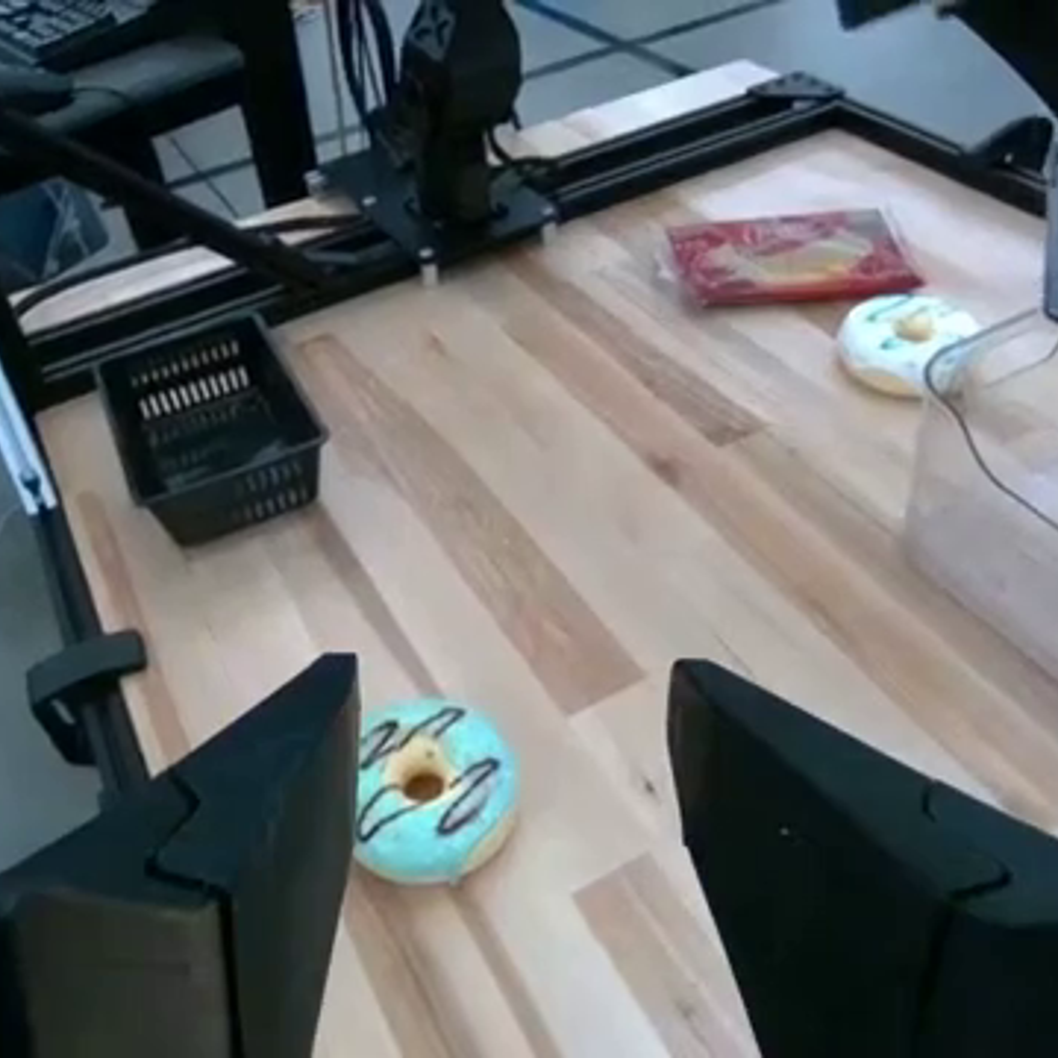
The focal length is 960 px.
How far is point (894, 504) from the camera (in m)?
0.526
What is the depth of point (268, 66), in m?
1.076
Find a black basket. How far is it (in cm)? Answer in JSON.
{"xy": [221, 430], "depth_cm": 62.8}
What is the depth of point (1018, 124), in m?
0.742
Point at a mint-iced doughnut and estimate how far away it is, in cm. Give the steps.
Pixel: (436, 792)
Edges: (436, 700), (436, 880)
Span in pixels = 880 - 700 = 180 px
Actual span ≈ 7.7 cm
Depth = focal length * actual span / span in pixels = 960 * 7.7 / 180 = 41.1 cm
